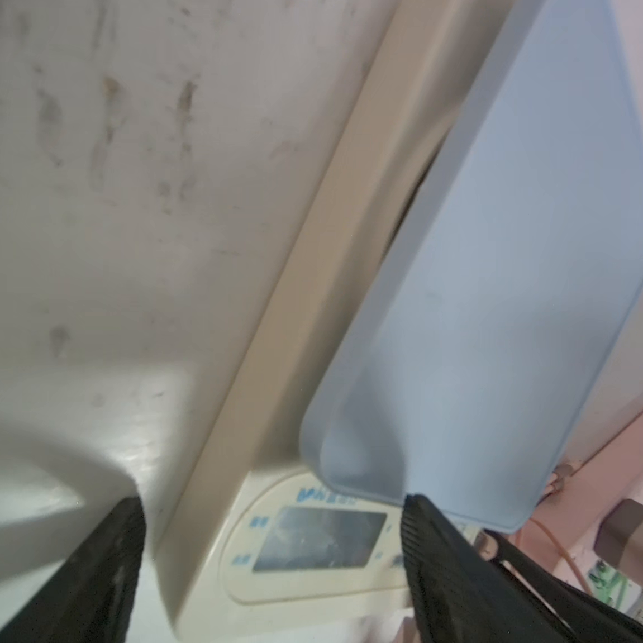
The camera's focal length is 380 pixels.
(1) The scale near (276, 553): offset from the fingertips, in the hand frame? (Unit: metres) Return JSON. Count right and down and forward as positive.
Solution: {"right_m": 0.000, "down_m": 0.011, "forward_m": -0.002}
